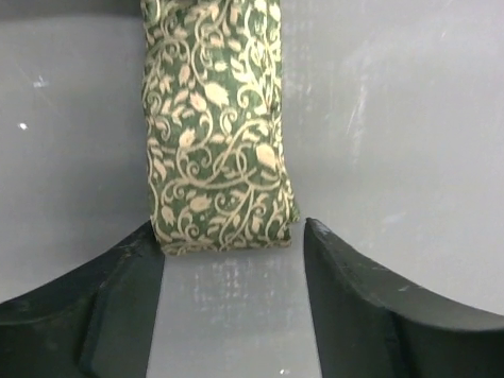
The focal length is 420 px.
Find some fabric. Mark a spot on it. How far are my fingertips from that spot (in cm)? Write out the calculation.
Where the fingertips would meet: pixel (232, 230), depth ≈ 14.9 cm
Fabric: pixel (220, 196), depth ≈ 11.8 cm
Forward = object depth - fingertip depth = 11.8 - 14.9 = -3.1 cm
Right of the fingertips ≈ -0.4 cm
Down from the fingertips ≈ -1.3 cm
Total distance = sqrt(forward^2 + right^2 + down^2) = sqrt((-3.1)^2 + (-0.4)^2 + (-1.3)^2) = 3.4 cm
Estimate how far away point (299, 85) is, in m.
0.146
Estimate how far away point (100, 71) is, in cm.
14.2
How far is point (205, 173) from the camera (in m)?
0.118
